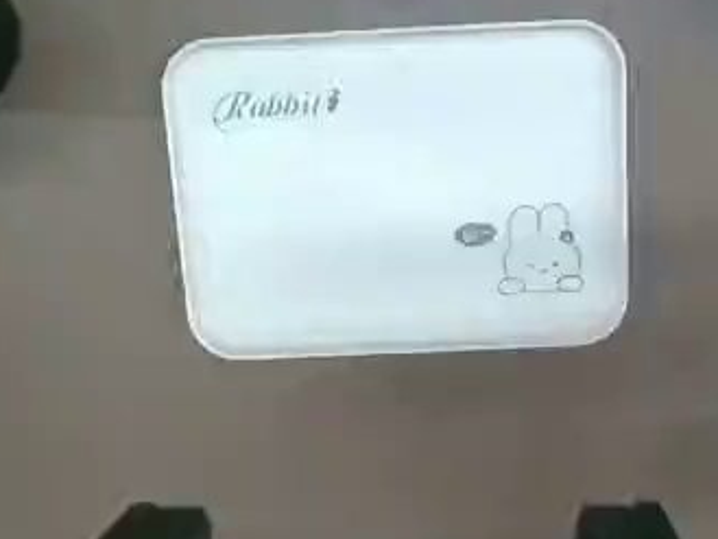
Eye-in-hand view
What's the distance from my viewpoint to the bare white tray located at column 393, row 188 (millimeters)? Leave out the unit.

580

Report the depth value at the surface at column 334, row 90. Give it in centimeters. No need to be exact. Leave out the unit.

57

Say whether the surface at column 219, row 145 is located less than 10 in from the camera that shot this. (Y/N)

N

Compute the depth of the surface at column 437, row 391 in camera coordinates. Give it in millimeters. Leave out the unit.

610

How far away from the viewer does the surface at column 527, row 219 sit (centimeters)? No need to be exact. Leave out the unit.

57

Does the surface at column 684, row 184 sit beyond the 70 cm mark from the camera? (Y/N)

N

